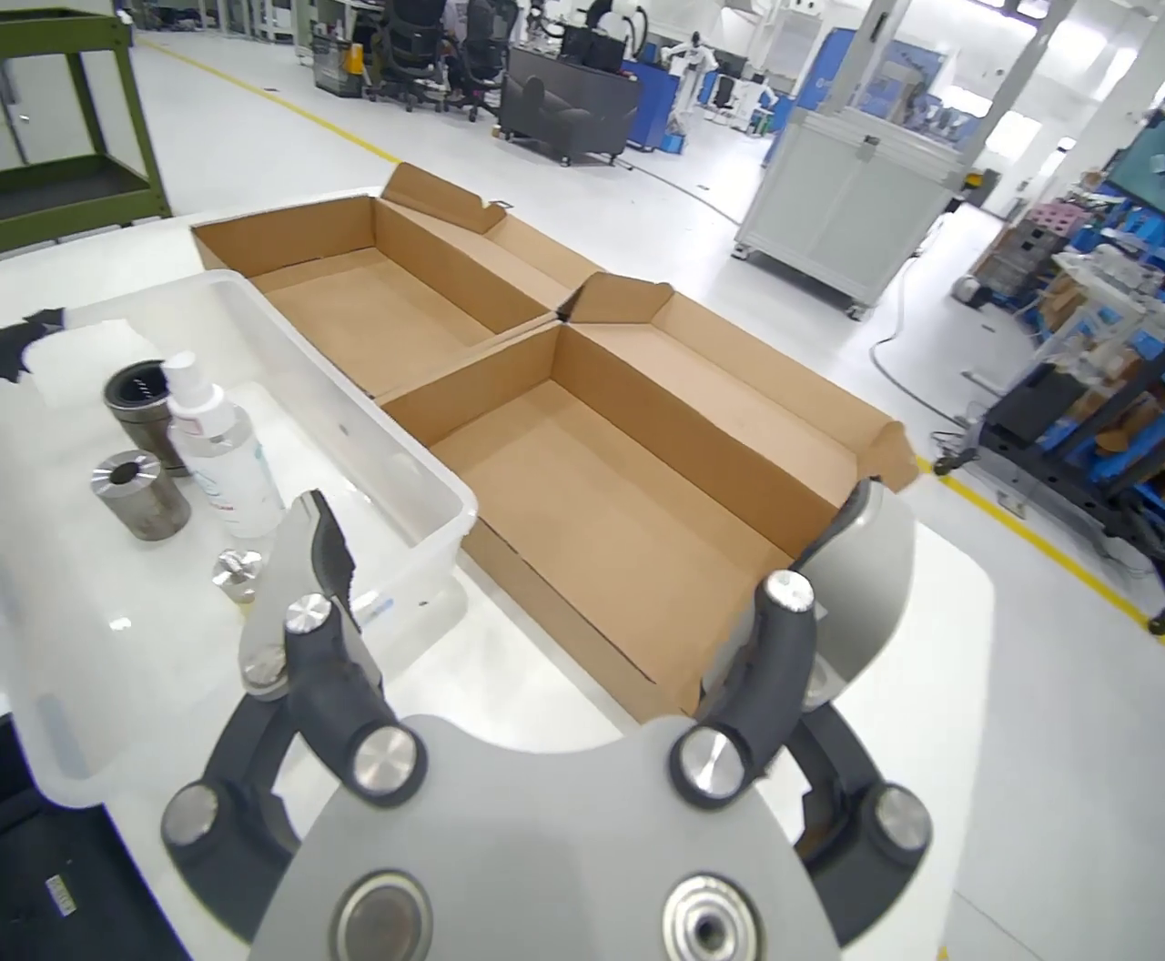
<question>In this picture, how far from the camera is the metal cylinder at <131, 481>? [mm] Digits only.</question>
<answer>254</answer>
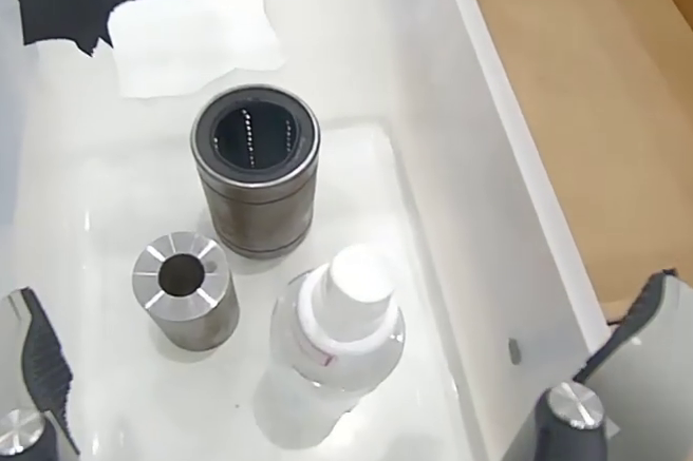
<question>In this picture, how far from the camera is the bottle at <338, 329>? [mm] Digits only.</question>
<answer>118</answer>
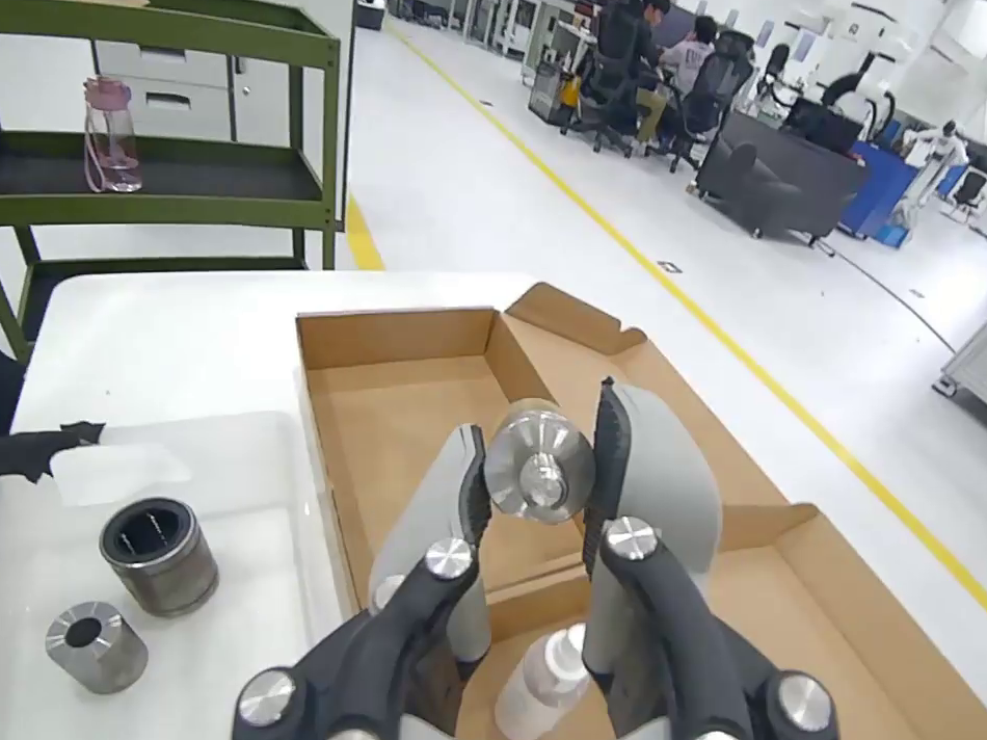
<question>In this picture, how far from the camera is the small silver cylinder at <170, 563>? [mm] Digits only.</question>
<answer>292</answer>
